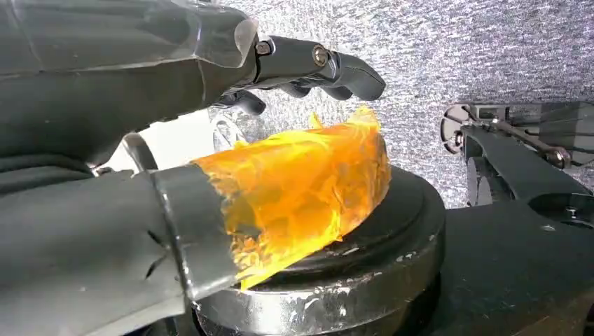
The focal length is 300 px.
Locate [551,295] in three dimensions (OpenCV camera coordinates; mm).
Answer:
(96, 48, 114)

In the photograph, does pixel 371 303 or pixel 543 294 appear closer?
pixel 371 303

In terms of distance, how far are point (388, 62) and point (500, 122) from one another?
24.2 cm

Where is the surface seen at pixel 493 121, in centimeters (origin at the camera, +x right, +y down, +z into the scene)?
(28.0, -7.1, 43.6)

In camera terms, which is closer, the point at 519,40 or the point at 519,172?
the point at 519,172

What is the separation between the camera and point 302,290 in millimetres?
82

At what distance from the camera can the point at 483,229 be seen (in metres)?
0.16

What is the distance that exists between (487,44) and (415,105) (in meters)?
0.15

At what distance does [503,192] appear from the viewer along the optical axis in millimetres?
234

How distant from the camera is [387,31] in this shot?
564 millimetres

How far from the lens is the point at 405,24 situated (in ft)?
1.76

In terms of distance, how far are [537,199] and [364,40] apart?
0.50m

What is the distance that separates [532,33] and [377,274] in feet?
1.64

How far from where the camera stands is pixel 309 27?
68.9 centimetres

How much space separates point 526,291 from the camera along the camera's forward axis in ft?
0.38

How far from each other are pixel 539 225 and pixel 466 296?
0.08 meters

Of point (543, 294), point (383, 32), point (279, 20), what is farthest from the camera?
point (279, 20)

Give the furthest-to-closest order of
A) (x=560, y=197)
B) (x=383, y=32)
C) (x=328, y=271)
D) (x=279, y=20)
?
(x=279, y=20) > (x=383, y=32) > (x=560, y=197) > (x=328, y=271)

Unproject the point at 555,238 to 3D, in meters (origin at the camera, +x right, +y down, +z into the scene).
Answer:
(0.128, 0.035, 0.150)

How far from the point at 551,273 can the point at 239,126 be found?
928 mm

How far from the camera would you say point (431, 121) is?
0.56 metres

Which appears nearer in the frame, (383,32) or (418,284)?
(418,284)

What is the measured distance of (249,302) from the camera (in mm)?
86
